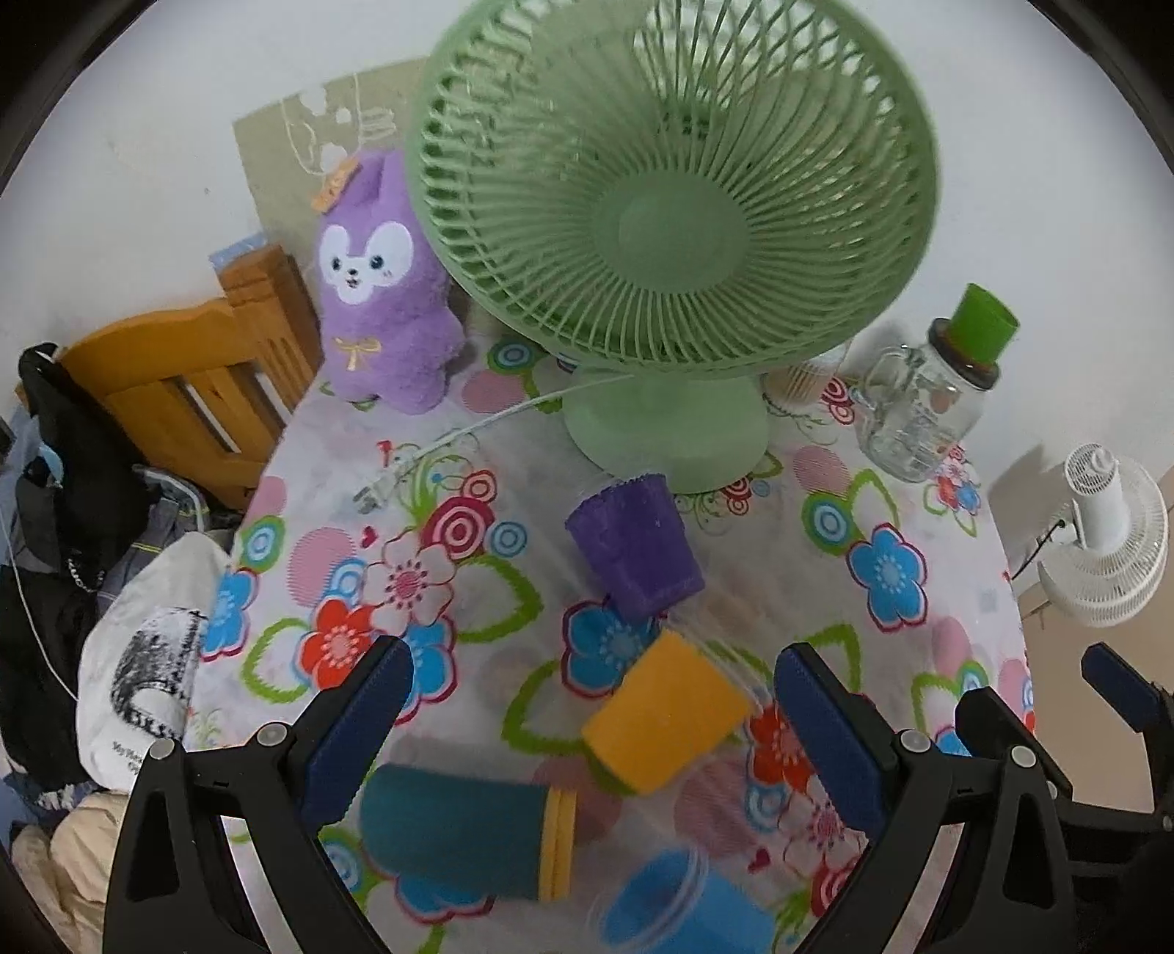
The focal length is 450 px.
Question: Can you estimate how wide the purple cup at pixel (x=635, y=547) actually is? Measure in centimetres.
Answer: 6.1 cm

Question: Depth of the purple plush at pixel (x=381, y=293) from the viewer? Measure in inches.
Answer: 11.2 in

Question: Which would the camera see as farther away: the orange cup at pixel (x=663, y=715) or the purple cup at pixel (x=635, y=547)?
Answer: The purple cup

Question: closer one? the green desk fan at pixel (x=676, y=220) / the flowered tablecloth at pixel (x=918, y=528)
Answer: The green desk fan

